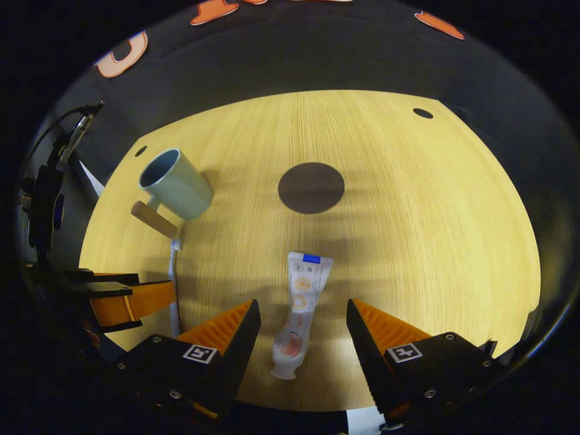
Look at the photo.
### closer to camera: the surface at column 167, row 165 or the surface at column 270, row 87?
That's the surface at column 167, row 165.

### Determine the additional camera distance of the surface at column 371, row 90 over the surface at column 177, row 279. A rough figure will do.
Close to 8in.

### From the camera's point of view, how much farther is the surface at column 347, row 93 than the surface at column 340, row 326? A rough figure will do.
That's about 10in.

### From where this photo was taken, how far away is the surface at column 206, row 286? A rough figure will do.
It's roughly 9in from the lens.

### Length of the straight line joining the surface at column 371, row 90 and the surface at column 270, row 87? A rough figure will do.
12in

